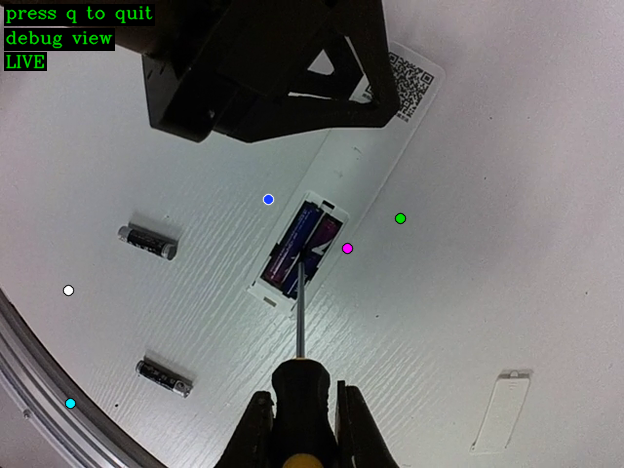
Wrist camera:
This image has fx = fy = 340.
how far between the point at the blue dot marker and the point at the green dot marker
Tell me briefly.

Around 7.2 cm.

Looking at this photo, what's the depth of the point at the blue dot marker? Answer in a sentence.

The point at the blue dot marker sits about 18.4 cm away.

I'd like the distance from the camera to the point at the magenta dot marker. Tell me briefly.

17.7 cm or so.

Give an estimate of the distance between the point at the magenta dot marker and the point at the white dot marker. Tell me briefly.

Just about 22.1 cm.

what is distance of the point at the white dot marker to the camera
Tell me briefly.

Estimated at 22.2 cm.

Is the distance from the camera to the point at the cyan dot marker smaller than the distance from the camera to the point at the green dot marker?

No

